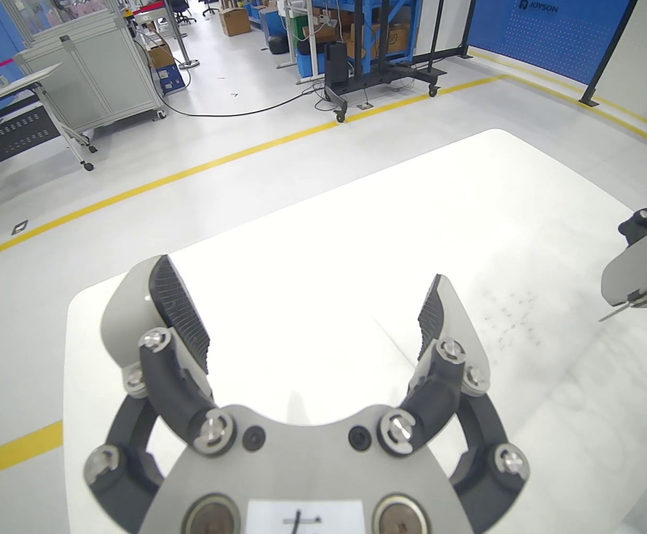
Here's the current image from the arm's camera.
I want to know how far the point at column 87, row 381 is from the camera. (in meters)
0.313
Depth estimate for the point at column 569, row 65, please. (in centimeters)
196.0
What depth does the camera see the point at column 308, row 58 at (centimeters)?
259.5
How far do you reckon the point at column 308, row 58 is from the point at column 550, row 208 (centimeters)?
306.9
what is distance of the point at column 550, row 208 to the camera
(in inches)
18.1
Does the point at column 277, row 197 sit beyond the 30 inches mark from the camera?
Yes
